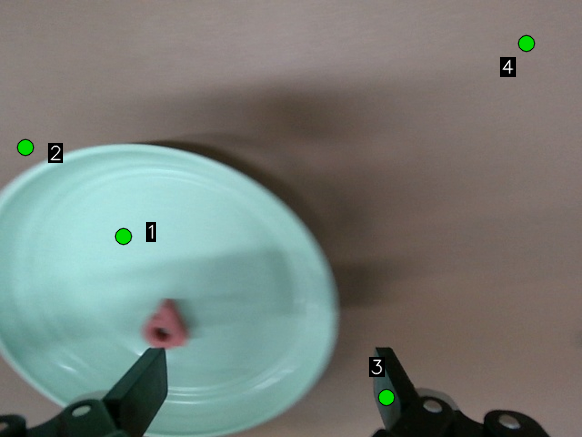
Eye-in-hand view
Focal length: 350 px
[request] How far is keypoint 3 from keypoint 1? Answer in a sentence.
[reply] Keypoint 1 lies at a distance from keypoint 3 of about 160 mm.
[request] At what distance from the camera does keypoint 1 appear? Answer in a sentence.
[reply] From where the picture was taken, keypoint 1 is about 201 mm away.
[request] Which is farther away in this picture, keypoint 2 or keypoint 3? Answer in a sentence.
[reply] Between keypoint 2 and keypoint 3, the greater distance from the camera belongs to keypoint 2.
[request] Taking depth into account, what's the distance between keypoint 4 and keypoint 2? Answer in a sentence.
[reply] As the crow flies, keypoint 4 to keypoint 2 is 262 mm.
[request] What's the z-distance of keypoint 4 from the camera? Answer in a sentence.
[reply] The distance from the camera to keypoint 4 is 170 mm.
